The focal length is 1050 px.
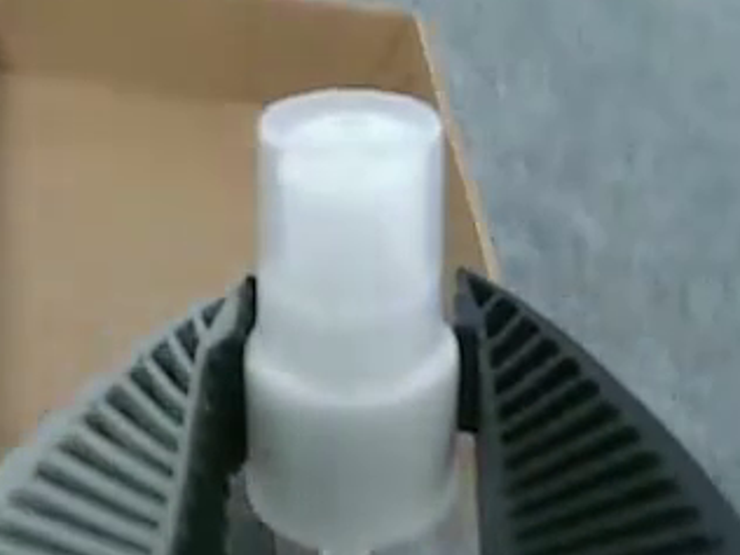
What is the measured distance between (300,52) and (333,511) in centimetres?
28.7

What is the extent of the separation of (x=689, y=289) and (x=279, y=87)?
0.183 m

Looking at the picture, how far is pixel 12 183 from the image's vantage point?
34.5 cm

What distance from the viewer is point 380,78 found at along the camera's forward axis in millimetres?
401

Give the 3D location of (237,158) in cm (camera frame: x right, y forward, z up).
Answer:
(-4.8, 38.3, 4.3)

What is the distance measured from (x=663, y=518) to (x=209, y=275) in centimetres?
26.9

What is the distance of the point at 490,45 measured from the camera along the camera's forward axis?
1.599ft

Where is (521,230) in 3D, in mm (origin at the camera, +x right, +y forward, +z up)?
(60, 416, 18)

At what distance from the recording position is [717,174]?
18.82 inches

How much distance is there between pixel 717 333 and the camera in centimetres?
41.2

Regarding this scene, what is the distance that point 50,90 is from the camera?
37.3 centimetres

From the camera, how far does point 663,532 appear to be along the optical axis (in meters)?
0.089

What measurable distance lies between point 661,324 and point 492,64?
14.8 cm

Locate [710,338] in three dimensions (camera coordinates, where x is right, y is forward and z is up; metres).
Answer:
(0.133, 0.410, -0.024)

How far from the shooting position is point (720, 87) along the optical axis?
20.62 inches

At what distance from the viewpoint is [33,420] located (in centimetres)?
30.0

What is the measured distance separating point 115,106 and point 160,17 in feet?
0.120
